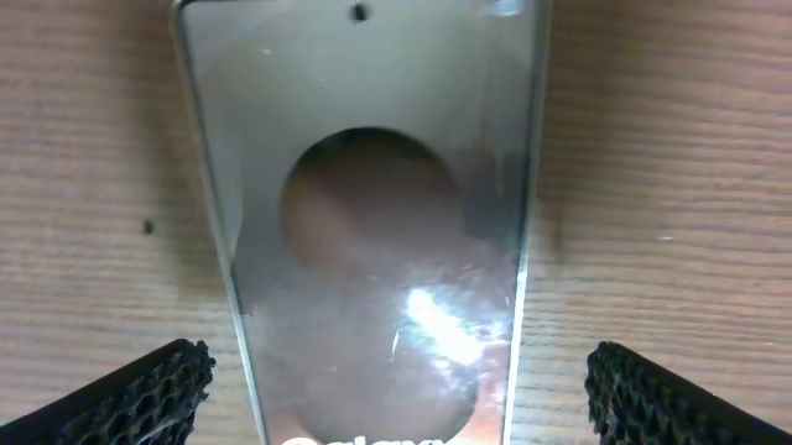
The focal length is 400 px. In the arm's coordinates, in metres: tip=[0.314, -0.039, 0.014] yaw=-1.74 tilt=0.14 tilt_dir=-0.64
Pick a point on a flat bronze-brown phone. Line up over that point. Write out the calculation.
Flat bronze-brown phone: at (373, 210)
Where the gripper would land: (391, 323)
Error right in the picture ≈ -0.005 m
Error up in the picture ≈ 0.034 m
Picture right, in the arm's axes = (cos(yaw), sin(yaw)) = (cos(-1.74), sin(-1.74)) = (-0.168, -0.986)
Picture up, in the arm's axes = (-sin(yaw), cos(yaw)) = (0.986, -0.168)
Move = error right × picture right + error up × picture up = -0.005 × (-0.168, -0.986) + 0.034 × (0.986, -0.168) = (0.034, -0.001) m
Goal = tip + move = (0.314, -0.039) + (0.034, -0.001) = (0.348, -0.040) m
Length of the move = √(0.034² + (-0.001)²) = 0.034 m
Already lined up (within 0.02 m)? 0.034 ≥ 0.02, so no
